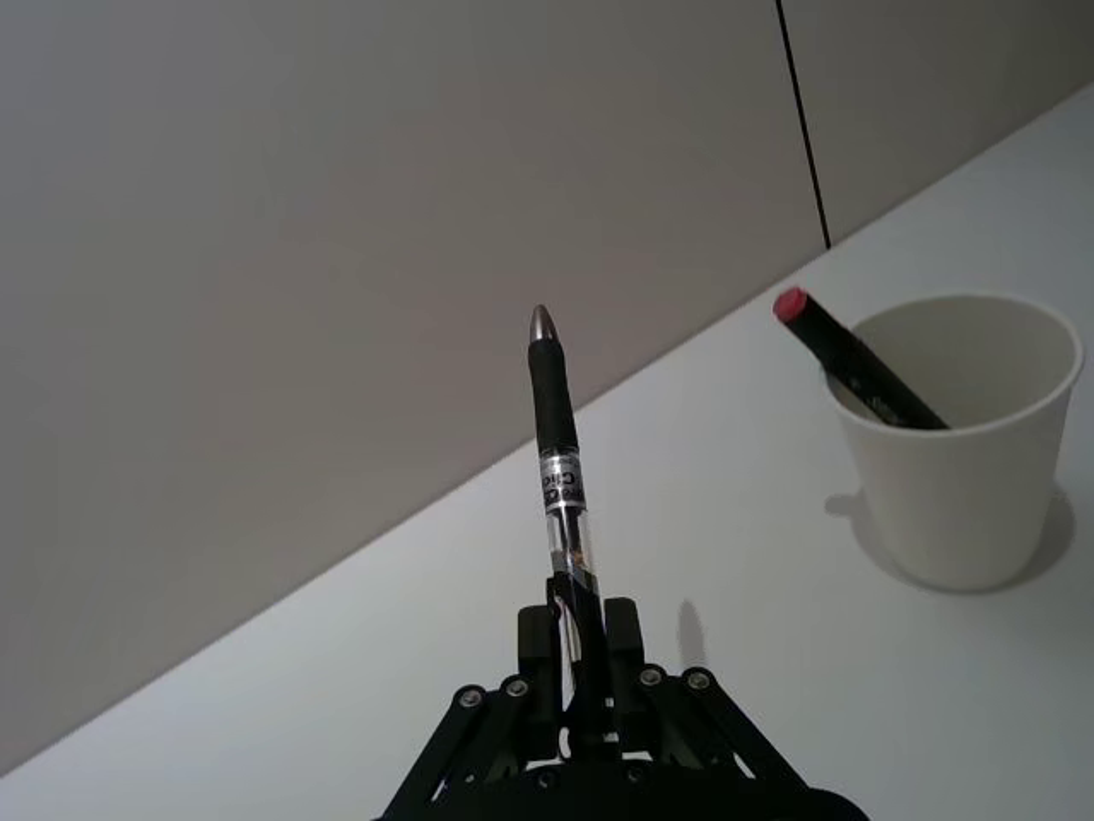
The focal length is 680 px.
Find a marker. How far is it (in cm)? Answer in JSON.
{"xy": [841, 351], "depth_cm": 26.0}
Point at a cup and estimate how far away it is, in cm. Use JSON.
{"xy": [959, 496], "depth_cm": 24.6}
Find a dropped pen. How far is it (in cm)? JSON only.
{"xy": [556, 435], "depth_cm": 19.1}
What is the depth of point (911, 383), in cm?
29.5
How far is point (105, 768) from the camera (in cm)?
41.0
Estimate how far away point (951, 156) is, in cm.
55.7
